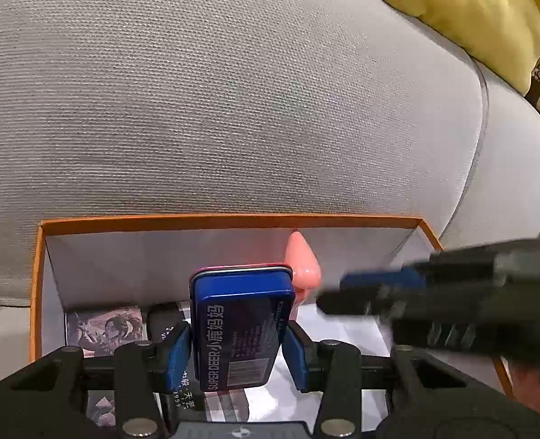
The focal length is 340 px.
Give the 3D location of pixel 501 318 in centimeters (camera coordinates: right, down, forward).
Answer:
(8.8, 3.5, 10.1)

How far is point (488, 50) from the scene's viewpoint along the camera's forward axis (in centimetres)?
31.8

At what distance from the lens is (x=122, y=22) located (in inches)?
6.25

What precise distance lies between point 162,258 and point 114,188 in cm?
5.9

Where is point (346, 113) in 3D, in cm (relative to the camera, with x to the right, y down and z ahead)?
(6.2, -8.5, 25.7)

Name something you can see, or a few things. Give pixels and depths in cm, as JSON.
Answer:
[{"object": "dark packet", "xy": [167, 315], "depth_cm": 22.2}, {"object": "grey backrest", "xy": [194, 105], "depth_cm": 20.4}, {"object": "picture card", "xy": [103, 324], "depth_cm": 19.8}, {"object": "blue tin", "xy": [241, 329], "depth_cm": 12.6}, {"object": "orange-rimmed box", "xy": [230, 219], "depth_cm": 19.2}]

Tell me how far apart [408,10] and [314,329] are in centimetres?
31.3

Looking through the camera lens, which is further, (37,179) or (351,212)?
(351,212)

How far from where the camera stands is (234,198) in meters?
0.25

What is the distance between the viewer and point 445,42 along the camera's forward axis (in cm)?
29.2

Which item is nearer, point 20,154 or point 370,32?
point 20,154

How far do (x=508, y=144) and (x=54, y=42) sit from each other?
0.54 meters

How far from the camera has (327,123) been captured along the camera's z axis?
25.4cm

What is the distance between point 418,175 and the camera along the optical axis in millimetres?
330

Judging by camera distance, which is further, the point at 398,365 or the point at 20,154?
the point at 20,154

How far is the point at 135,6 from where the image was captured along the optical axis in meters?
0.16

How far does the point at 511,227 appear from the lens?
52.0 centimetres

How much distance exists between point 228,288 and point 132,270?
102 millimetres
